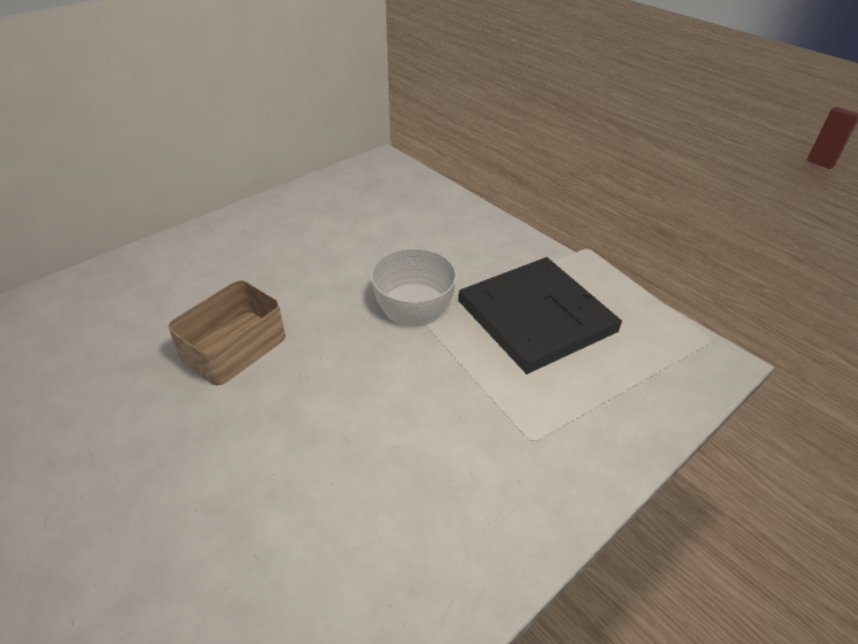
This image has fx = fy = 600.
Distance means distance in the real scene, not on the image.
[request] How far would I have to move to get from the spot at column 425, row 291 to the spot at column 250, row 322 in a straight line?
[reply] About 12.9 inches
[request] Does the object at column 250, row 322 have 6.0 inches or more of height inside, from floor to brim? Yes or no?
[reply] No
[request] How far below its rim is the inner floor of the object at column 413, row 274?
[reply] About 2.8 inches
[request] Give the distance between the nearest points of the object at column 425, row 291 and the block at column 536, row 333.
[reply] About 0.6 inches
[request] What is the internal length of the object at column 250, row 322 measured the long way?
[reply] About 6.0 inches
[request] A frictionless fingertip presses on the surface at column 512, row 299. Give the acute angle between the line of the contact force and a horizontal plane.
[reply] About 90°
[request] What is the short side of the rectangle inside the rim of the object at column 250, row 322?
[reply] About 4.3 inches
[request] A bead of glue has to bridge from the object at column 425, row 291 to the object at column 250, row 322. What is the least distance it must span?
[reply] About 6.5 inches
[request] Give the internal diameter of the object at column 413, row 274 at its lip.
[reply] About 5.8 inches
